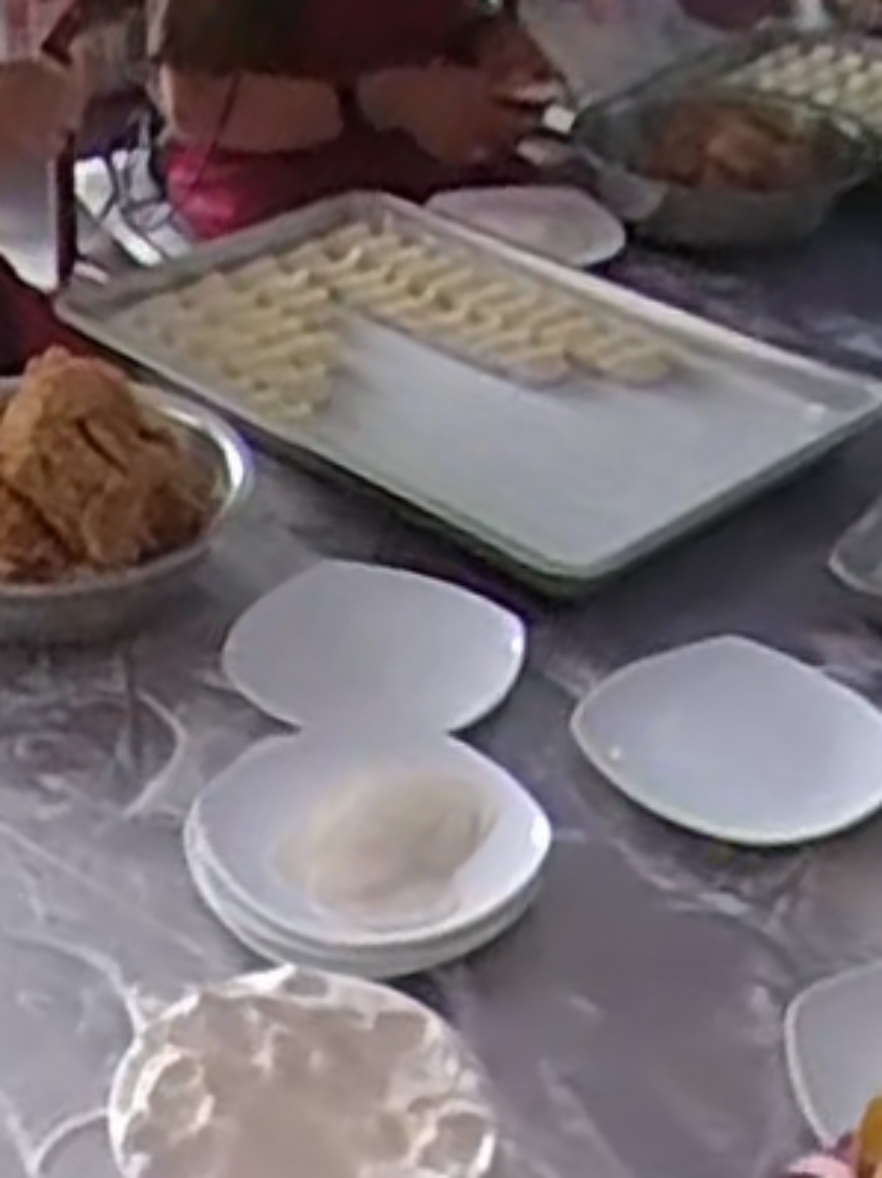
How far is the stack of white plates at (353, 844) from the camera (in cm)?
112.6
